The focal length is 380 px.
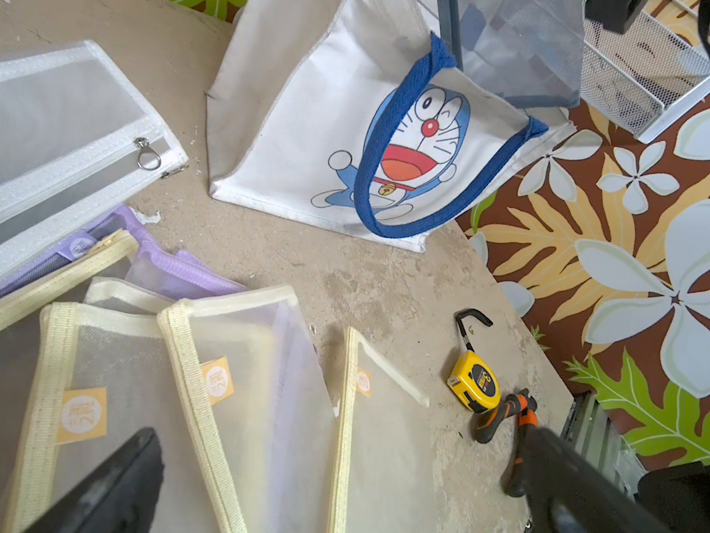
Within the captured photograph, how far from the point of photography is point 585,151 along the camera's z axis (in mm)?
611

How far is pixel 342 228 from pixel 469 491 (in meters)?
0.277

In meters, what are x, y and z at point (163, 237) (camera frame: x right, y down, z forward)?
(-0.152, -0.022, 0.293)

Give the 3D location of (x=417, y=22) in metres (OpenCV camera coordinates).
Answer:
(0.042, -0.156, 0.248)

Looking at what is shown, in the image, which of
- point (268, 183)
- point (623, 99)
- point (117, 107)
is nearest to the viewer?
point (117, 107)

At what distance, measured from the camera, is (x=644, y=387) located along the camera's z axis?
0.620 m

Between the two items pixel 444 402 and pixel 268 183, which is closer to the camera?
pixel 268 183

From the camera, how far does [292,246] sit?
382 millimetres

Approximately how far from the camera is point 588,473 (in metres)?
0.081

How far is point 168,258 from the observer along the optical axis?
242mm

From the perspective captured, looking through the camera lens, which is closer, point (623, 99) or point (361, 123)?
point (361, 123)

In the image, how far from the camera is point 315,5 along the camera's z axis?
278 mm

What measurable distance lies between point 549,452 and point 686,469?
0.403 meters

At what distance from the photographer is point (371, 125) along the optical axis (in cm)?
33.0

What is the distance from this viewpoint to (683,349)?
22.81 inches

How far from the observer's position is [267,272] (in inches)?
13.46

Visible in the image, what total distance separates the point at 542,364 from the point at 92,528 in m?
0.642

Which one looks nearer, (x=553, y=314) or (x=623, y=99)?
(x=623, y=99)

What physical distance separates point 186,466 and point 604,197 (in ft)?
2.175

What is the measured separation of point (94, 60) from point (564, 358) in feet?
2.500

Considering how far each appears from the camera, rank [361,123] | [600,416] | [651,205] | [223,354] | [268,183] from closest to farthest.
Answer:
[223,354] < [361,123] < [268,183] < [651,205] < [600,416]

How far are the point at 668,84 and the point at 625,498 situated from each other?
666 millimetres

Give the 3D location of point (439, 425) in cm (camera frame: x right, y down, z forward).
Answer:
(8.3, 14.6, 38.8)
